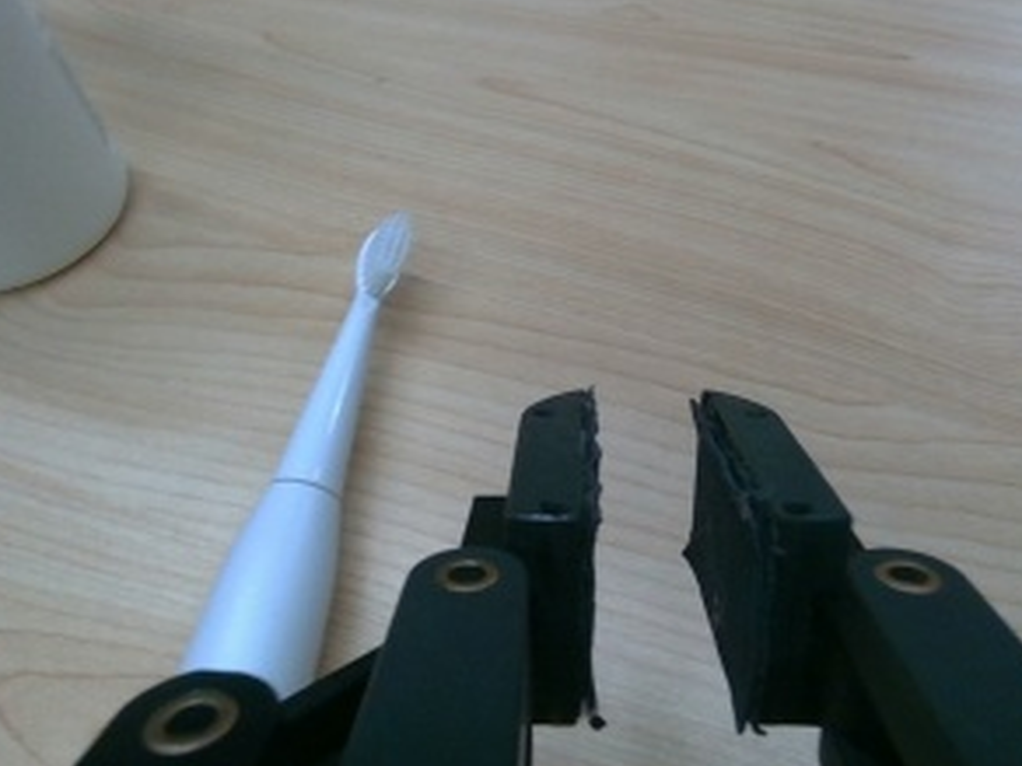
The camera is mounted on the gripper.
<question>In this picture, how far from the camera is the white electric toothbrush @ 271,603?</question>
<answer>About 15.0 cm</answer>
